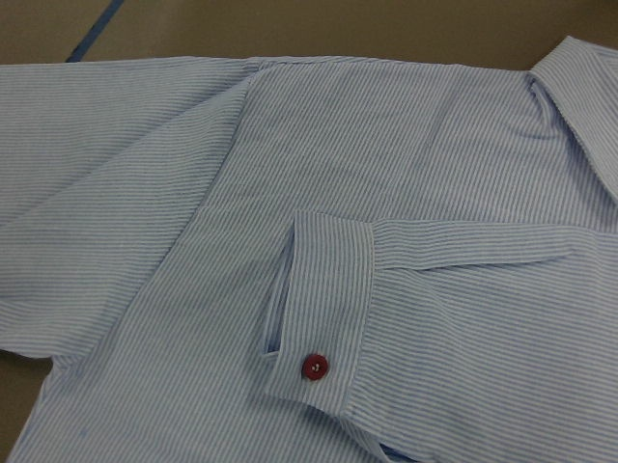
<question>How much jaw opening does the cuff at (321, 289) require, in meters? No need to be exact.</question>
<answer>0.05</answer>
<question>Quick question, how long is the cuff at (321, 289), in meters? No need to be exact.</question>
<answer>0.10</answer>
